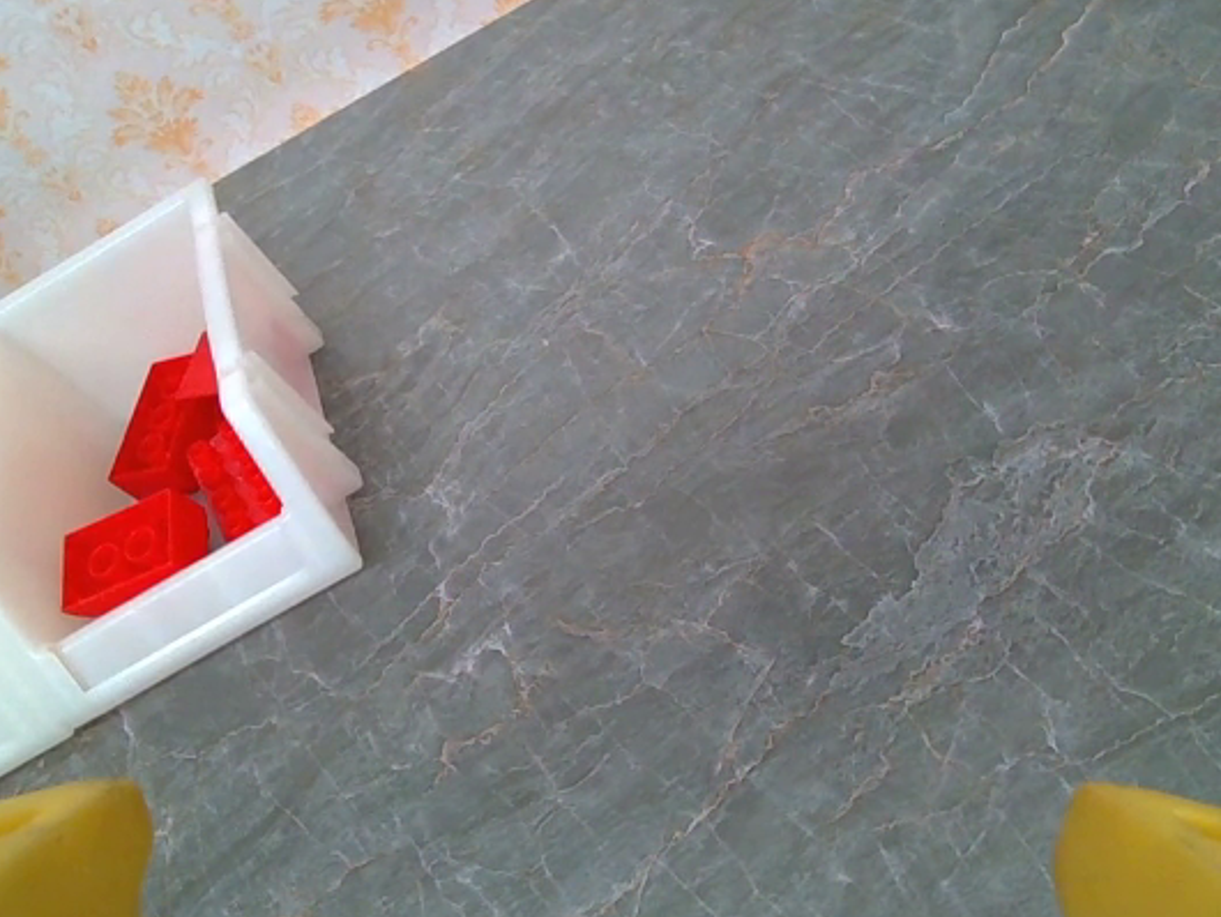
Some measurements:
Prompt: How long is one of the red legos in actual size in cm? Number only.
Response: 5.5

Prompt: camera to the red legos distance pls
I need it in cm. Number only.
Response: 32.8

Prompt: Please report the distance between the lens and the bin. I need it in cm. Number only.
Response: 30.0

